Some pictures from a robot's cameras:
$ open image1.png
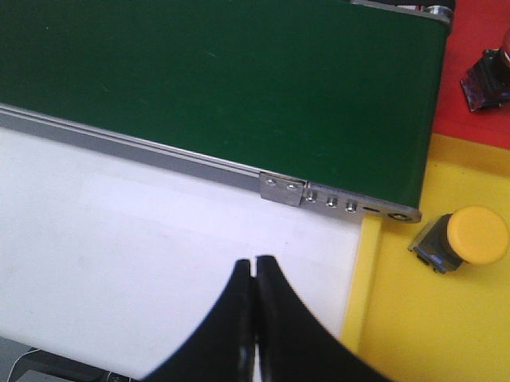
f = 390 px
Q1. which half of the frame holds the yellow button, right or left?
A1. Right

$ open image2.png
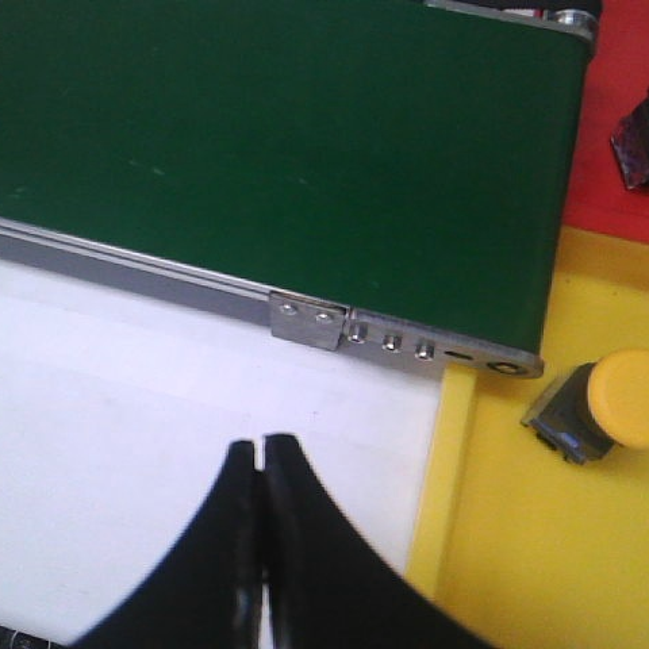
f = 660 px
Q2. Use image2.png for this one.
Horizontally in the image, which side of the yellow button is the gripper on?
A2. Left

